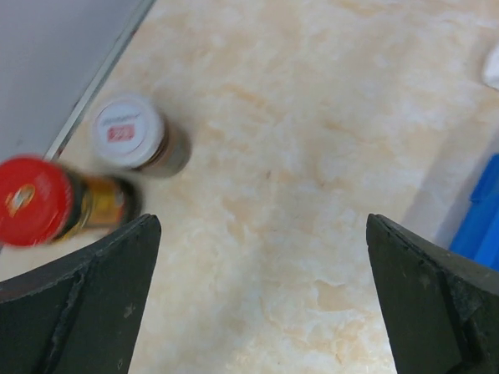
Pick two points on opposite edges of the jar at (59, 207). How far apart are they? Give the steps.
Real span ≈ 5.7 cm
Endpoints: (51, 162), (65, 238)
Apparent span = √((65 - 51)² + (238 - 162)²) = 77 px
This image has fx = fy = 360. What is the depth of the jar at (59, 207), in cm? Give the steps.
Depth = focal length × real span / apparent span = 360 × 5.7 / 77 = 26.6 cm
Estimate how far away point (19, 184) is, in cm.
25.2
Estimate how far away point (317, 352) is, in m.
0.346
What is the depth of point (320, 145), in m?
0.370
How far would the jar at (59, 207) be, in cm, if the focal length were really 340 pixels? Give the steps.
Depth = focal length × real span / apparent span = 340 × 5.7 / 77 = 25.2 cm
